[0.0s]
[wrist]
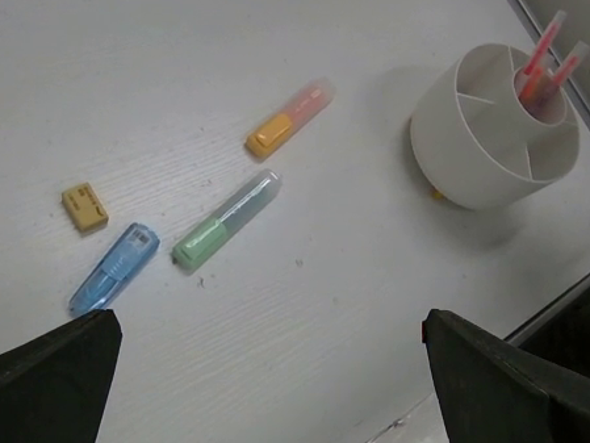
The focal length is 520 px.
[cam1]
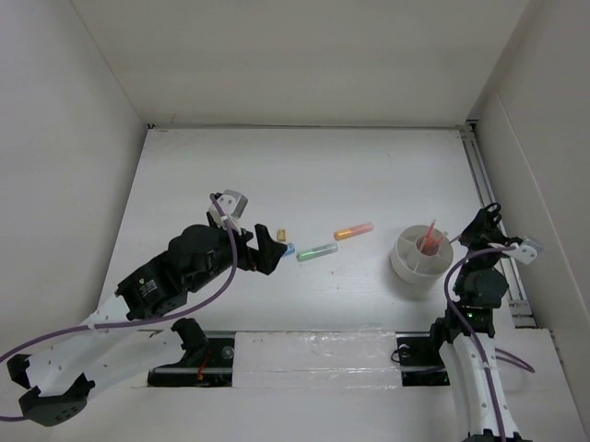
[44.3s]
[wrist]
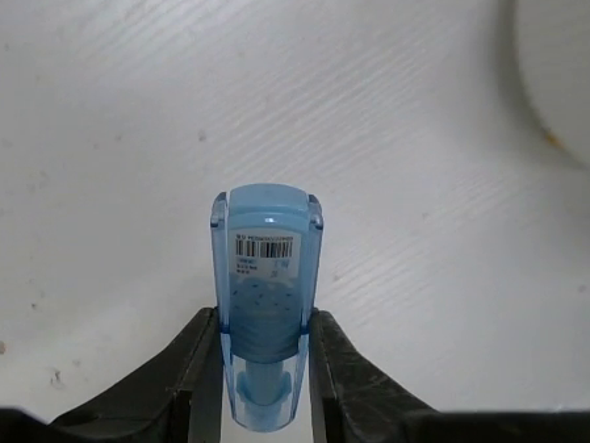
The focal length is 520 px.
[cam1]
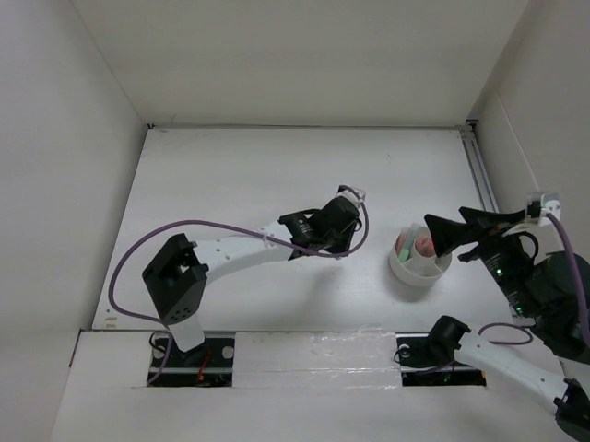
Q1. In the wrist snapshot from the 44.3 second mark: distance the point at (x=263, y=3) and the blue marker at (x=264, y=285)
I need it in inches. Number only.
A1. 6

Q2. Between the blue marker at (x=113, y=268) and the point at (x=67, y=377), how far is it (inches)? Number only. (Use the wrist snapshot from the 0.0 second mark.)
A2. 11

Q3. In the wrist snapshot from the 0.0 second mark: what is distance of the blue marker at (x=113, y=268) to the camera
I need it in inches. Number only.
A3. 15

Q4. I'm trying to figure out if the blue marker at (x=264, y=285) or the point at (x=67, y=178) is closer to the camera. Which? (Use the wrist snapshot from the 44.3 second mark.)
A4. blue marker at (x=264, y=285)

